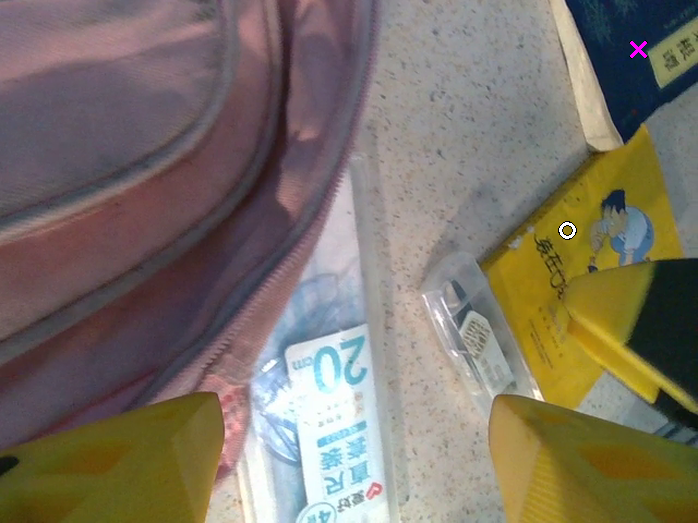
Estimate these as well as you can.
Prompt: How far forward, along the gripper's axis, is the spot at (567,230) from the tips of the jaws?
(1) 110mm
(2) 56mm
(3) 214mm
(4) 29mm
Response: 3

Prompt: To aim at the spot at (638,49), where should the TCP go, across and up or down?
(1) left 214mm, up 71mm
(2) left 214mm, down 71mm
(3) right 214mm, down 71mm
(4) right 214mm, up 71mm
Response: 4

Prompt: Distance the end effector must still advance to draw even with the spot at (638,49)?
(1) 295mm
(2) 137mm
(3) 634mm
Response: 1

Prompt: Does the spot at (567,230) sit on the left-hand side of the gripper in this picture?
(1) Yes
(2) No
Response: 2

